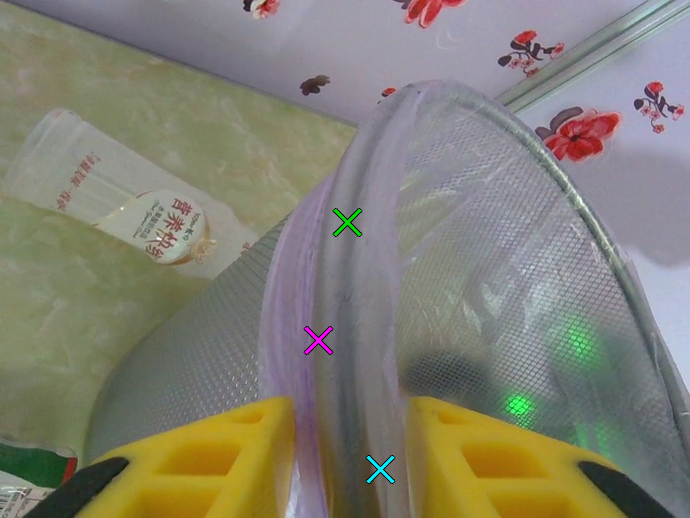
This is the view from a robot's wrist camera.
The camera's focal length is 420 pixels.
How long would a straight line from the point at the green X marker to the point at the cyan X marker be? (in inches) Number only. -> 2.0
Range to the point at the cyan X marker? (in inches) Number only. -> 3.3
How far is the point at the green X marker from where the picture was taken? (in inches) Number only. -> 3.7
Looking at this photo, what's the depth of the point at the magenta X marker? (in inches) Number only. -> 3.5
